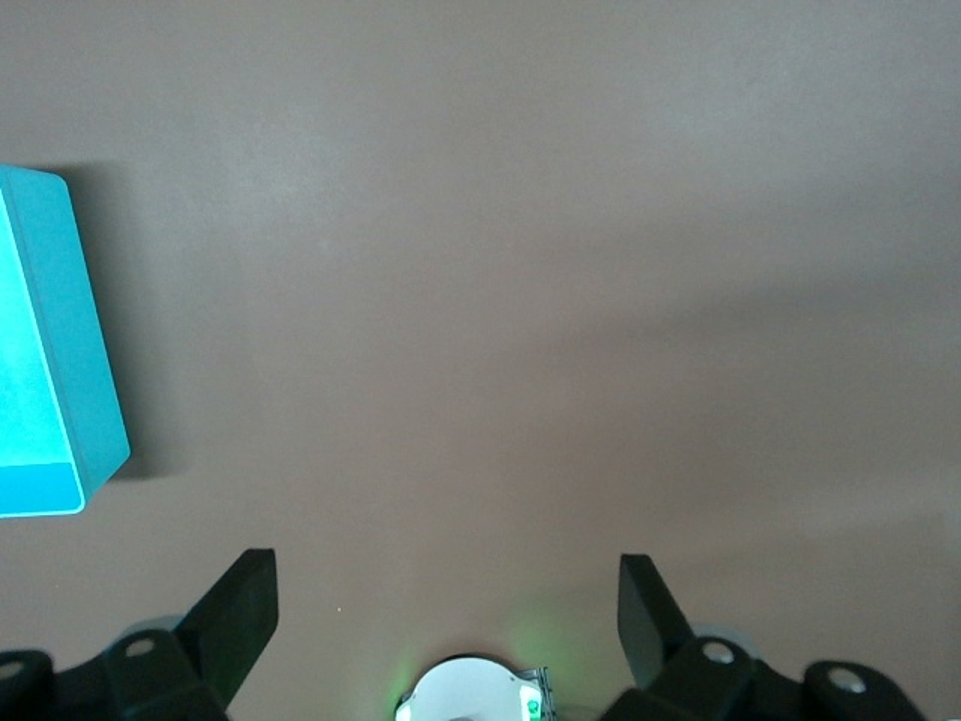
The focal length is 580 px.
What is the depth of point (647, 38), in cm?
54.8
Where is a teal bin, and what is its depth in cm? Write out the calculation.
Location: (81, 442)
Endpoints: (64, 184), (64, 512)
Span in the image = 512 − 184 = 328 px
Actual span ≈ 31.6 cm
Distance = focal length × actual span ÷ span in the image = 580 × 31.6 ÷ 328 = 55.9 cm
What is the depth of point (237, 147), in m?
0.560
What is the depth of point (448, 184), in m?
0.577
